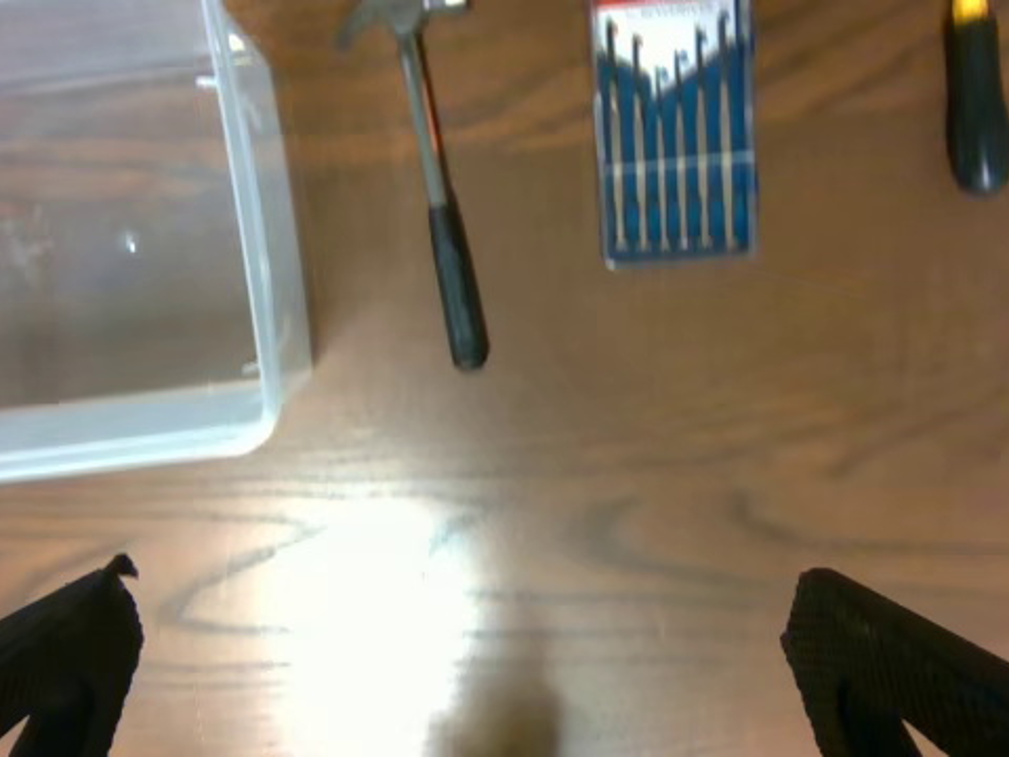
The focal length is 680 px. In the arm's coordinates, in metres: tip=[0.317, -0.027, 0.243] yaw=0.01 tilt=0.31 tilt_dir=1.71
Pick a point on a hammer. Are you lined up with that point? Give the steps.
Hammer: at (459, 322)
Going straight down, the gripper lands at: (479, 383)
Gap right in the picture ≈ -0.011 m
Gap up in the picture ≈ 0.031 m
Picture right, in the arm's axes = (cos(yaw), sin(yaw)) = (cos(0.01), sin(0.01)) = (1.000, 0.010)
Picture up, in the arm's axes = (-sin(yaw), cos(yaw)) = (-0.010, 1.000)
Move = gap right * picture right + gap up * picture up = -0.011 * (1.000, 0.010) + 0.031 * (-0.010, 1.000) = (-0.011, 0.031) m
New position = tip + move = (0.317, -0.027) + (-0.011, 0.031) = (0.306, 0.004) m
Distance to move = sqrt((-0.011)^2 + 0.031^2) = 0.033 m
Lined up (within 0.02 m)? 0.033 >= 0.02, so no
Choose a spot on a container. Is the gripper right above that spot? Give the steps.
Container: at (49, 318)
Going straight down, the gripper lands at: (479, 383)
Gap right in the picture ≈ -0.225 m
Gap up in the picture ≈ 0.031 m
Picture right, in the arm's axes = (cos(yaw), sin(yaw)) = (cos(0.01), sin(0.01)) = (1.000, 0.010)
Picture up, in the arm's axes = (-sin(yaw), cos(yaw)) = (-0.010, 1.000)
Move = gap right * picture right + gap up * picture up = -0.225 * (1.000, 0.010) + 0.031 * (-0.010, 1.000) = (-0.225, 0.029) m
New position = tip + move = (0.317, -0.027) + (-0.225, 0.029) = (0.092, 0.002) m
Distance to move = sqrt((-0.225)^2 + 0.029^2) = 0.227 m
Lined up (within 0.02 m)? 0.227 >= 0.02, so no
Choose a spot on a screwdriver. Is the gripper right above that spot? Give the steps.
Screwdriver: at (978, 112)
Going straight down, the gripper lands at: (479, 383)
Gap right in the picture ≈ 0.223 m
Gap up in the picture ≈ 0.128 m
Picture right, in the arm's axes = (cos(yaw), sin(yaw)) = (cos(0.01), sin(0.01)) = (1.000, 0.010)
Picture up, in the arm's axes = (-sin(yaw), cos(yaw)) = (-0.010, 1.000)
Move = gap right * picture right + gap up * picture up = 0.223 * (1.000, 0.010) + 0.128 * (-0.010, 1.000) = (0.222, 0.130) m
New position = tip + move = (0.317, -0.027) + (0.222, 0.130) = (0.539, 0.103) m
Distance to move = sqrt(0.222^2 + 0.130^2) = 0.257 m
Lined up (within 0.02 m)? 0.257 >= 0.02, so no
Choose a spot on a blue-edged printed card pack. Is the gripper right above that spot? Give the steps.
Blue-edged printed card pack: at (669, 43)
Going straight down, the gripper lands at: (479, 383)
Gap right in the picture ≈ 0.087 m
Gap up in the picture ≈ 0.162 m
Picture right, in the arm's axes = (cos(yaw), sin(yaw)) = (cos(0.01), sin(0.01)) = (1.000, 0.010)
Picture up, in the arm's axes = (-sin(yaw), cos(yaw)) = (-0.010, 1.000)
Move = gap right * picture right + gap up * picture up = 0.087 * (1.000, 0.010) + 0.162 * (-0.010, 1.000) = (0.085, 0.163) m
New position = tip + move = (0.317, -0.027) + (0.085, 0.163) = (0.402, 0.136) m
Distance to move = sqrt(0.085^2 + 0.163^2) = 0.184 m
Lined up (within 0.02 m)? 0.184 >= 0.02, so no
